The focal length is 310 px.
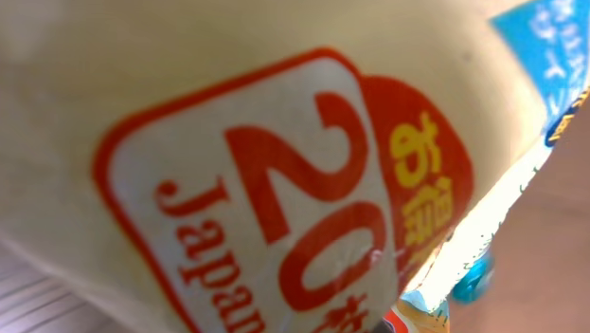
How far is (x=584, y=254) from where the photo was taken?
0.410m

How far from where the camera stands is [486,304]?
496 mm

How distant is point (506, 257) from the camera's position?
469 millimetres

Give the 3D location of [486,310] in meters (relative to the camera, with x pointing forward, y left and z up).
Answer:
(0.497, -0.313, -0.236)

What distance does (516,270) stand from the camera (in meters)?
0.468

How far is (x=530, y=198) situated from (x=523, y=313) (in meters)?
0.181

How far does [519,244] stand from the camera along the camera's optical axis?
0.455 m

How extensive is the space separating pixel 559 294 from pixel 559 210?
12.7 centimetres

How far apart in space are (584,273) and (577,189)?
0.403 feet

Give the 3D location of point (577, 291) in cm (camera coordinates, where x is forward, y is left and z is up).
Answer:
(42.2, -39.2, -17.3)

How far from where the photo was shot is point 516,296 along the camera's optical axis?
1.552ft

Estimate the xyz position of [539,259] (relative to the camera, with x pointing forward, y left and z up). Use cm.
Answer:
(44.8, -36.1, -13.7)

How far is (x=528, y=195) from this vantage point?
434mm

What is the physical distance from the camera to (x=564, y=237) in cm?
42.0

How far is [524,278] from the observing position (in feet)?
1.525
